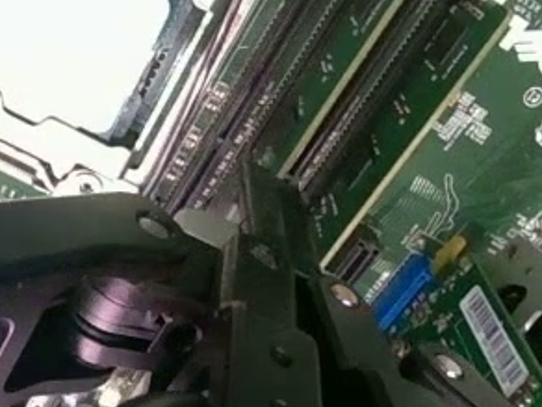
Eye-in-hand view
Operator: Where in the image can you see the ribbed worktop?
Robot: Ribbed worktop not found.
